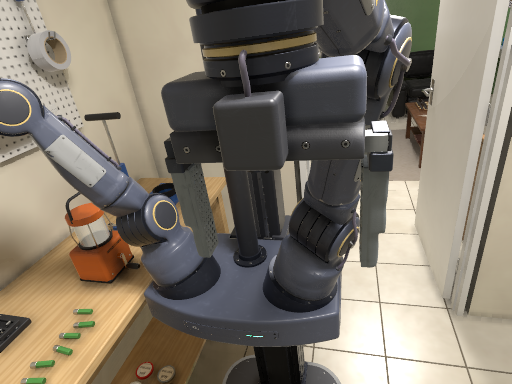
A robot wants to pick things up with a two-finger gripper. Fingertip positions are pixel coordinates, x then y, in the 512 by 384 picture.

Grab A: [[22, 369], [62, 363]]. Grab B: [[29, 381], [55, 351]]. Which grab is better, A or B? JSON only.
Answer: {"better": "A", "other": "blocked"}

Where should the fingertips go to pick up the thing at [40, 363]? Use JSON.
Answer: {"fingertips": [[38, 373], [46, 359]]}

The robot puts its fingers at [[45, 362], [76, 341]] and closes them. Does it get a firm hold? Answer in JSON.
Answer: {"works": false, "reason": "blocked"}

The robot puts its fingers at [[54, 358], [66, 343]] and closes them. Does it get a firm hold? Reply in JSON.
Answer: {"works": true}

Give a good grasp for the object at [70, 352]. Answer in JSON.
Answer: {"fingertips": [[56, 358], [68, 344]]}

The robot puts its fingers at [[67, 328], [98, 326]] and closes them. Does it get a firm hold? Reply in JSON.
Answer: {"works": true}

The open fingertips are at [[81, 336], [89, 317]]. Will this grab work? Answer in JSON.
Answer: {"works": false, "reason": "blocked"}

